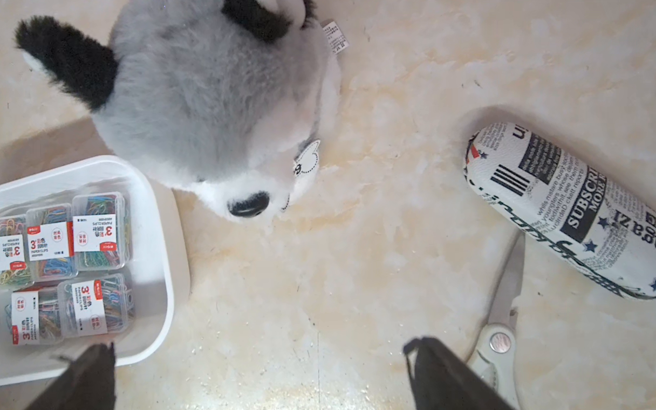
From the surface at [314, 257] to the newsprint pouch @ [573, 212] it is 19.9 cm.
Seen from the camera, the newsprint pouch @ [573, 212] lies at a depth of 30.6 cm.
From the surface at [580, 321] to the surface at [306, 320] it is 21.9 cm.
